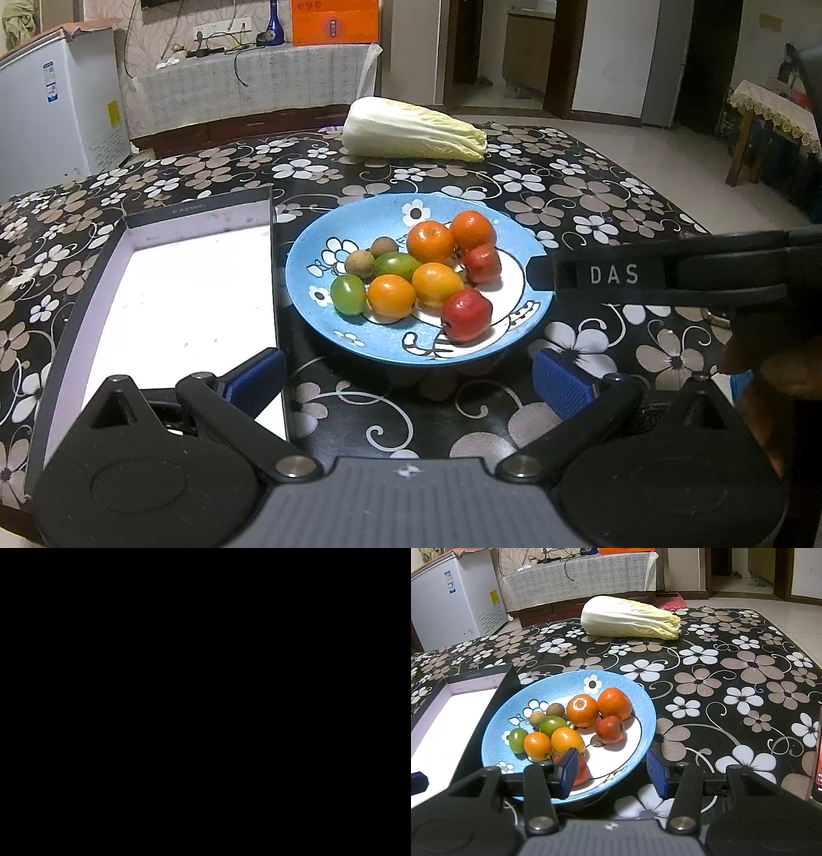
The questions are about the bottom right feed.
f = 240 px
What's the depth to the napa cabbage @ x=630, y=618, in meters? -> 0.451
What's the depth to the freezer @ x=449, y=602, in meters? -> 1.587
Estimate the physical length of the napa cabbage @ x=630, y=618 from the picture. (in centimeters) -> 20.0
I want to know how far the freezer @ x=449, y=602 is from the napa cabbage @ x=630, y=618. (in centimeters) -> 191.4
